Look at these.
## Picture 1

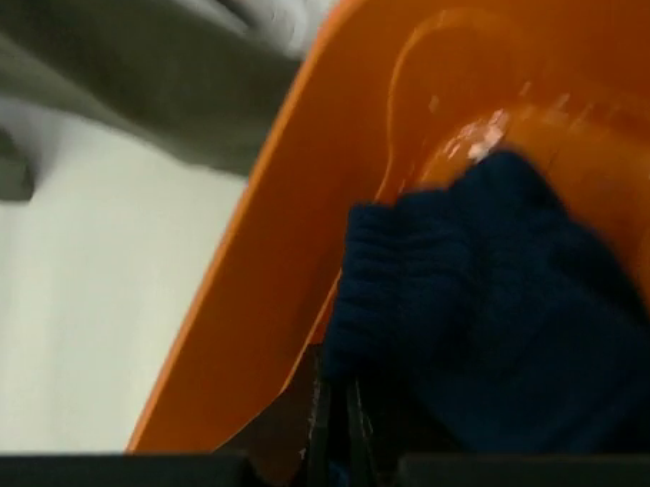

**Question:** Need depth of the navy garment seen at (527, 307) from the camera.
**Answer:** 18 cm.

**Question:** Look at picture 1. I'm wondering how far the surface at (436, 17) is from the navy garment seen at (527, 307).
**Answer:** 14 cm.

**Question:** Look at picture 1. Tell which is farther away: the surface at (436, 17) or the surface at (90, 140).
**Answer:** The surface at (90, 140).

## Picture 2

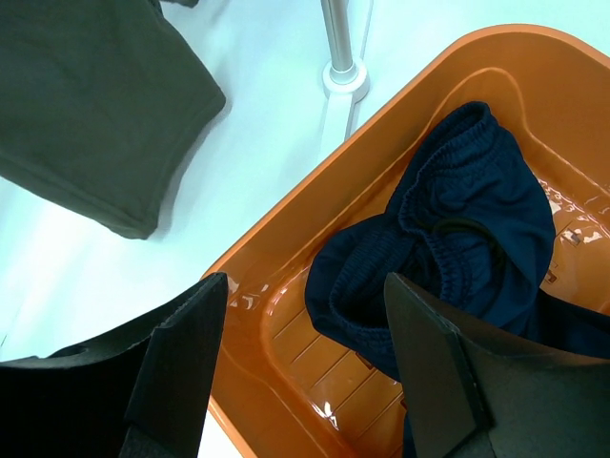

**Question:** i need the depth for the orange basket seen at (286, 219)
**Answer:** 30 cm.

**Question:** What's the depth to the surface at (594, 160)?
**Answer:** 34 cm.

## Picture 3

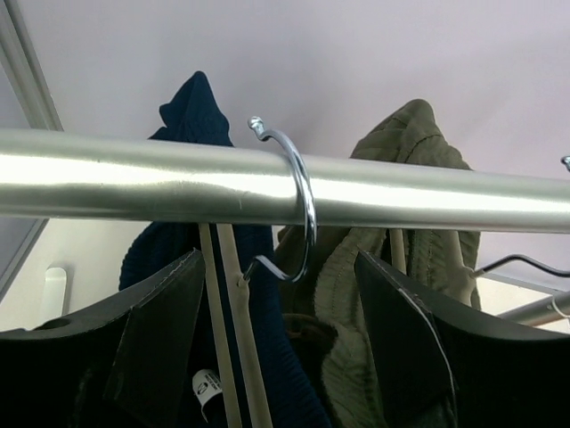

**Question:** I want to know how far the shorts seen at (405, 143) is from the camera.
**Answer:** 26 cm.

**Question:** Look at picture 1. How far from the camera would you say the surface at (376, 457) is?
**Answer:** 7 cm.

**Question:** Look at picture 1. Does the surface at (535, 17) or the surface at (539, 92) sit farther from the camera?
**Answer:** The surface at (539, 92).

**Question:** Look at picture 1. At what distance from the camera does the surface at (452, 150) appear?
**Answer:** 34 cm.

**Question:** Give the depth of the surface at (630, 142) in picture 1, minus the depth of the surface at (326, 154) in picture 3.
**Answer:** -25 cm.

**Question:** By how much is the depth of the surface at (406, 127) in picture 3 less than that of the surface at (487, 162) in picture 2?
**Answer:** 7 cm.

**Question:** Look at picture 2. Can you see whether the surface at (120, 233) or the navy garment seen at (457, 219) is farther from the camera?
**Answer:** The surface at (120, 233).

